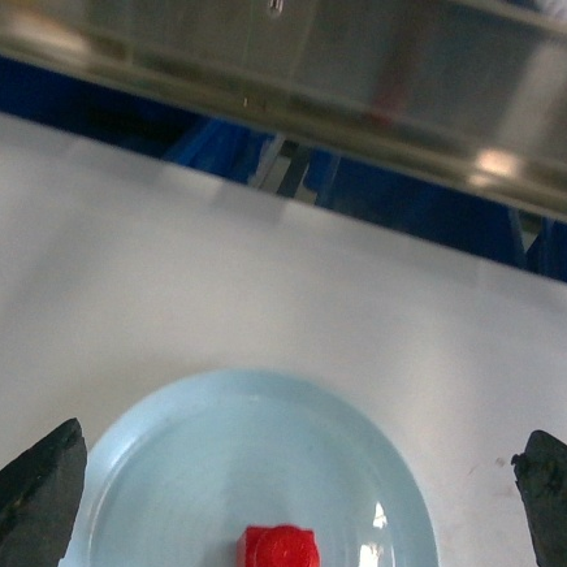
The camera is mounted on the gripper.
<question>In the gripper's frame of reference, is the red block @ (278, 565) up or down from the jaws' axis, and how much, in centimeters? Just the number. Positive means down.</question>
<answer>11.2</answer>
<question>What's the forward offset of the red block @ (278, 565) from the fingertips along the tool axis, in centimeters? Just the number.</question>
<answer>5.1</answer>
